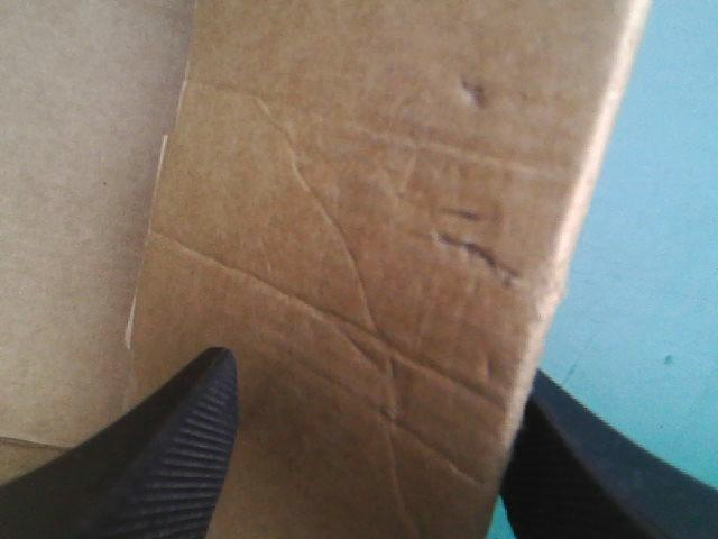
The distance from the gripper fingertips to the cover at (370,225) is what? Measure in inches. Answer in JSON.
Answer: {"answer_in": 1.6}
